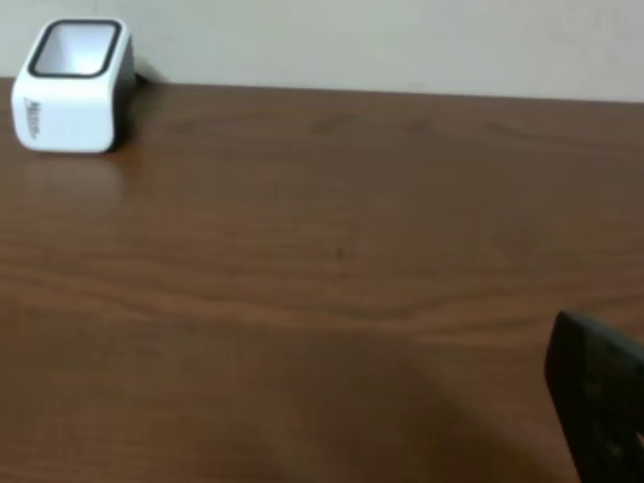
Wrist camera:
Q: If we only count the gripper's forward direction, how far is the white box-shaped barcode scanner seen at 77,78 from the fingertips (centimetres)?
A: 37.9 cm
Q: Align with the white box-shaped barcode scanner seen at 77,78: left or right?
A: Left
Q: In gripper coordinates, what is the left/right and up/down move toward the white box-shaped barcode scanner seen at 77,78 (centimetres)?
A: 14.6 cm left / 5.3 cm down
